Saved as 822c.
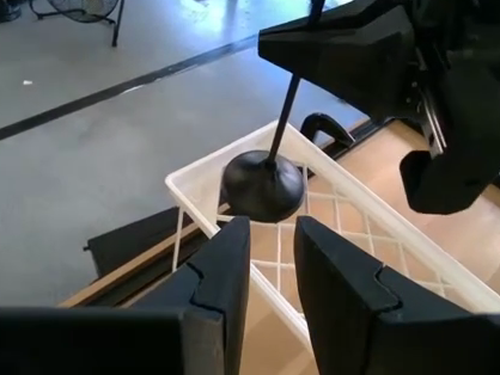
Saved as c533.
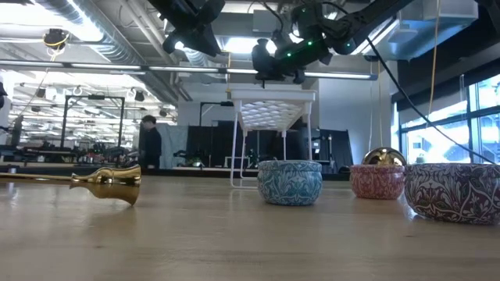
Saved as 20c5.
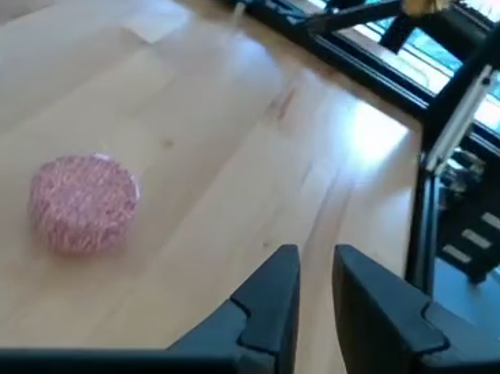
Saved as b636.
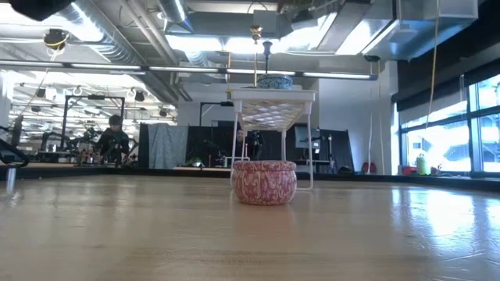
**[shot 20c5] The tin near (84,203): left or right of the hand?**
left

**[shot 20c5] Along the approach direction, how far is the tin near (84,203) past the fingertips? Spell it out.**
fifteen centimetres

